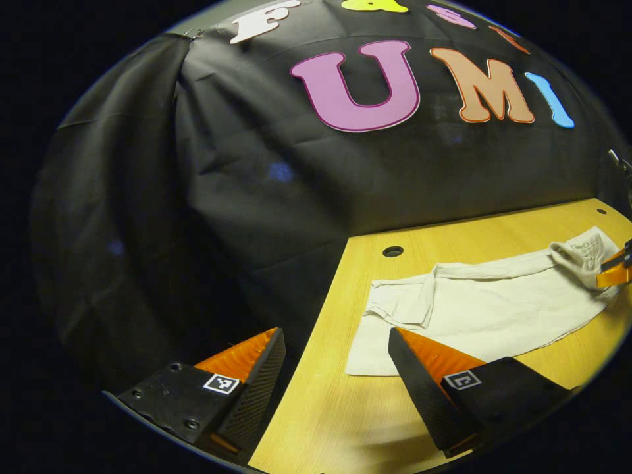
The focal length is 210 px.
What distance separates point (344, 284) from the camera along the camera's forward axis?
43.9 centimetres

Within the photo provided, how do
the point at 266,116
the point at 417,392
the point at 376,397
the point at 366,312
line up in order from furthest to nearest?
the point at 266,116 > the point at 366,312 > the point at 376,397 > the point at 417,392

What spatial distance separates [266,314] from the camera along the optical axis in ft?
2.487

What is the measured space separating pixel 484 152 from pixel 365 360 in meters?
0.615

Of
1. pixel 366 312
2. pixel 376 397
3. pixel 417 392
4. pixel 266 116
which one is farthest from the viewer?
pixel 266 116

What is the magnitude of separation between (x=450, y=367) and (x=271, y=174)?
0.567m

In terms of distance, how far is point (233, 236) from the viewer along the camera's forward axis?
0.619 metres

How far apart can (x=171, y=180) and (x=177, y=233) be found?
181 millimetres

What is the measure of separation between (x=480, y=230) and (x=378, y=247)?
298 millimetres

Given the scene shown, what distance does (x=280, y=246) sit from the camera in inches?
24.74

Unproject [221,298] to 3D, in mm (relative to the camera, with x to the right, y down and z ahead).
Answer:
(-329, 235, 644)

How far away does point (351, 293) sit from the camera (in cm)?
40.1

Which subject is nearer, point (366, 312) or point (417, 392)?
point (417, 392)

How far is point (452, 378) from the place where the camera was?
55mm

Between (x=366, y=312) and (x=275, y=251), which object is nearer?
(x=366, y=312)

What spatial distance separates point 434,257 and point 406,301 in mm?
165

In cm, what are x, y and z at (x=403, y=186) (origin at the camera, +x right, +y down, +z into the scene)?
(22.9, -15.3, 50.6)

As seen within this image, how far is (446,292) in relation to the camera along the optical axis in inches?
11.37

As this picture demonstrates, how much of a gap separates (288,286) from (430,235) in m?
0.485

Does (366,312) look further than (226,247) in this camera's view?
No

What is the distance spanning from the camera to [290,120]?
1.505 ft

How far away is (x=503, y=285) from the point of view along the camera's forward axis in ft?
0.770

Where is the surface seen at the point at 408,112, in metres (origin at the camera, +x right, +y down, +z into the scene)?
(0.214, -0.348, 0.393)
